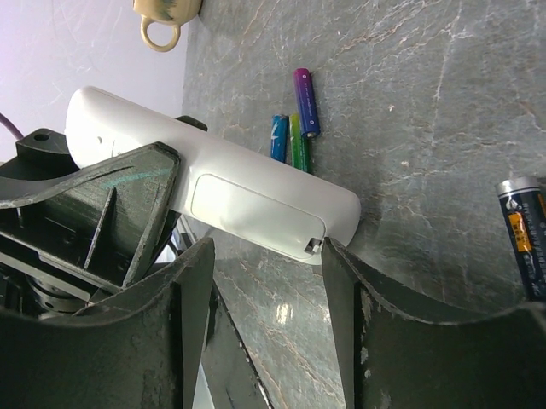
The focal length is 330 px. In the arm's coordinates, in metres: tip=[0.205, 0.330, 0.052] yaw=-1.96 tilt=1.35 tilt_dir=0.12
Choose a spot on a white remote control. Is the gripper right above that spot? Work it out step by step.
White remote control: pixel (241, 192)
Going straight down, the gripper lands at: (281, 245)
Offset right in the picture ~ 0.003 m
Offset up in the picture ~ 0.024 m
Picture right, in the arm's axes = (cos(yaw), sin(yaw)) = (cos(-1.96), sin(-1.96)) = (-0.379, -0.925)
Picture up, in the arm's axes = (-sin(yaw), cos(yaw)) = (0.925, -0.379)
Move = offset right * picture right + offset up * picture up = 0.003 * (-0.379, -0.925) + 0.024 * (0.925, -0.379) = (0.021, -0.012) m
New position = tip + move = (0.205, 0.330) + (0.021, -0.012) = (0.226, 0.318) m
Length of the move = sqrt(0.021**2 + (-0.012)**2) = 0.024 m
Lined up (within 0.02 m)? 0.024 >= 0.02, so no
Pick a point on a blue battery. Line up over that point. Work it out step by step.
Blue battery: pixel (310, 125)
Going straight down, the gripper lands at: (281, 245)
Offset right in the picture ~ -0.017 m (measured in the arm's xy plane; from this camera angle, the point appears right of the landing spot)
Offset up in the picture ~ 0.069 m
Picture right, in the arm's axes = (cos(yaw), sin(yaw)) = (cos(-1.96), sin(-1.96)) = (-0.379, -0.925)
Picture up, in the arm's axes = (-sin(yaw), cos(yaw)) = (0.925, -0.379)
Move = offset right * picture right + offset up * picture up = -0.017 * (-0.379, -0.925) + 0.069 * (0.925, -0.379) = (0.070, -0.010) m
New position = tip + move = (0.205, 0.330) + (0.070, -0.010) = (0.275, 0.320) m
Length of the move = sqrt(0.070**2 + (-0.010)**2) = 0.071 m
Lined up already (within 0.02 m)? 0.071 >= 0.02, so no
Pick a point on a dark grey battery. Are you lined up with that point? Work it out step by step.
Dark grey battery: pixel (520, 196)
Going straight down, the gripper lands at: (281, 245)
Offset right in the picture ~ 0.087 m
Offset up in the picture ~ 0.012 m
Picture right, in the arm's axes = (cos(yaw), sin(yaw)) = (cos(-1.96), sin(-1.96)) = (-0.379, -0.925)
Picture up, in the arm's axes = (-sin(yaw), cos(yaw)) = (0.925, -0.379)
Move = offset right * picture right + offset up * picture up = 0.087 * (-0.379, -0.925) + 0.012 * (0.925, -0.379) = (-0.022, -0.085) m
New position = tip + move = (0.205, 0.330) + (-0.022, -0.085) = (0.183, 0.245) m
Length of the move = sqrt((-0.022)**2 + (-0.085)**2) = 0.088 m
Lined up (within 0.02 m)? 0.088 >= 0.02, so no
